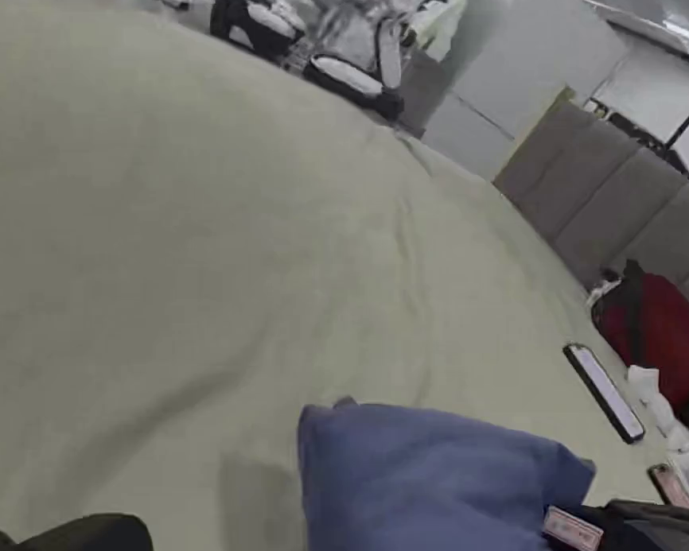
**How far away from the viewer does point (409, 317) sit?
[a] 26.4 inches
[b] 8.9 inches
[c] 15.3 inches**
[c]

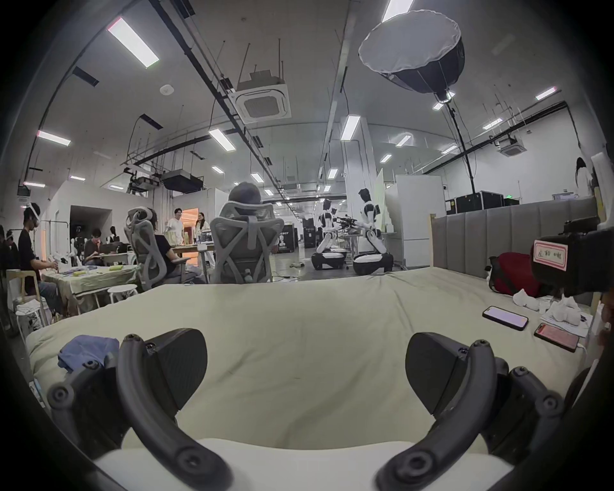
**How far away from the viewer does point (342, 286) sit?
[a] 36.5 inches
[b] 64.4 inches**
[a]

